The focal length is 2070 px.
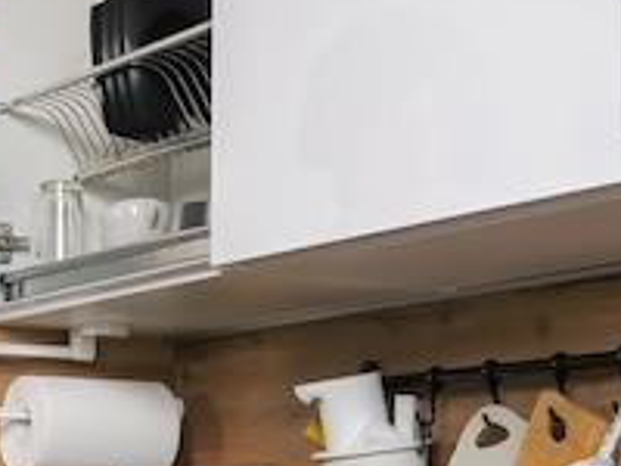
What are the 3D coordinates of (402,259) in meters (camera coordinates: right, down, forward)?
(0.09, 0.03, 2.09)

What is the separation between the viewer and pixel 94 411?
259 centimetres

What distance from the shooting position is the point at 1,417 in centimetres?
259

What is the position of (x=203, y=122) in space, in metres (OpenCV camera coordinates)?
(-0.13, -0.13, 2.47)

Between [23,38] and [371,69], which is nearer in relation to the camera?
[371,69]

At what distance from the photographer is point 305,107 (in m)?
2.02

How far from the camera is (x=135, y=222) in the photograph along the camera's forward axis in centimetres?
252

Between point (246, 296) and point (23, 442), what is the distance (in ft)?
1.34

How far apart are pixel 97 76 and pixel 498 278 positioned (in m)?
0.57

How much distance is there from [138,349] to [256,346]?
7.6 inches

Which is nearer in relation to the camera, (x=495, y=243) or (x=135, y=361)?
(x=495, y=243)

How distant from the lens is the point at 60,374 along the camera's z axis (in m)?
2.73

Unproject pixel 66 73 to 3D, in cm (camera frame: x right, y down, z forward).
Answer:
(-32, -21, 275)

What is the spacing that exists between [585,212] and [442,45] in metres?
0.19

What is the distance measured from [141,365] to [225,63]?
29.1 inches

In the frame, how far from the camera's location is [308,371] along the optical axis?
2.59 metres

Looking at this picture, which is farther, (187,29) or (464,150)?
(187,29)

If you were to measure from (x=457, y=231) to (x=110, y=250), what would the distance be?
0.61 metres

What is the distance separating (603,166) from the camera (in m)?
1.68

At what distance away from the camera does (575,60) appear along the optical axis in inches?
67.5

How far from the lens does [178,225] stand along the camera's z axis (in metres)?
2.50
